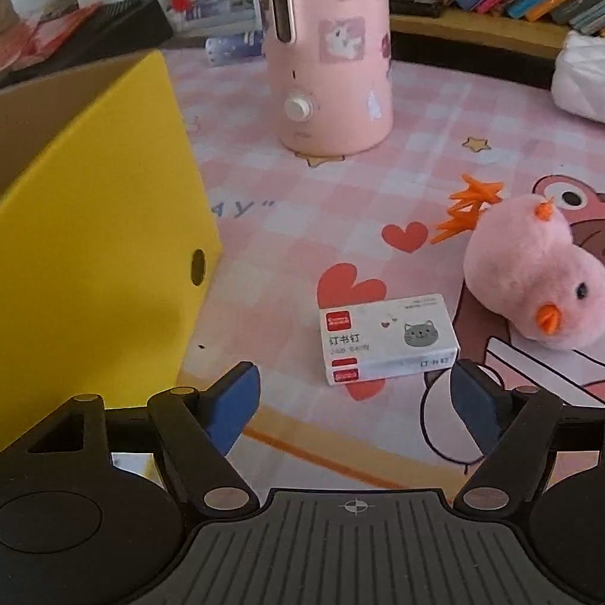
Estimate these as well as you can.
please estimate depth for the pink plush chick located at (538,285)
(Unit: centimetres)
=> I'd say 16.3 cm.
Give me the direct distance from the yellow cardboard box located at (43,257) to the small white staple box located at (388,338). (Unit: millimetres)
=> The distance is about 129 mm.
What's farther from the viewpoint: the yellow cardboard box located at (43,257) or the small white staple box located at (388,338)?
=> The small white staple box is farther.
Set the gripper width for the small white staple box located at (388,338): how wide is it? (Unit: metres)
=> The small white staple box located at (388,338): about 0.032 m.
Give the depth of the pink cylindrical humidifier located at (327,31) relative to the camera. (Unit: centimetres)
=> The pink cylindrical humidifier located at (327,31) sits about 22.9 cm away.
